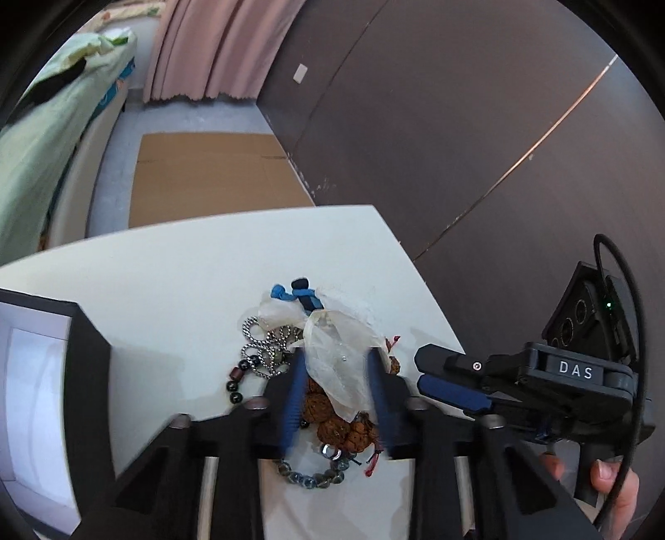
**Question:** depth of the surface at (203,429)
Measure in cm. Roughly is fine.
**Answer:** Roughly 6 centimetres from the viewpoint.

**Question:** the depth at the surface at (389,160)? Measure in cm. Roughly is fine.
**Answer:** Close to 66 centimetres.

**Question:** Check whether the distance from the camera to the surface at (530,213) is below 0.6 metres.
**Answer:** yes

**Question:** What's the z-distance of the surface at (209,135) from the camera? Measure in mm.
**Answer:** Estimated at 916 millimetres.

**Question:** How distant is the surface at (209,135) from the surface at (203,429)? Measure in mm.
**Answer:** They're about 1254 millimetres apart.

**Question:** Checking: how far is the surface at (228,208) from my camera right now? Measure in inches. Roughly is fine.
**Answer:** Around 30 inches.

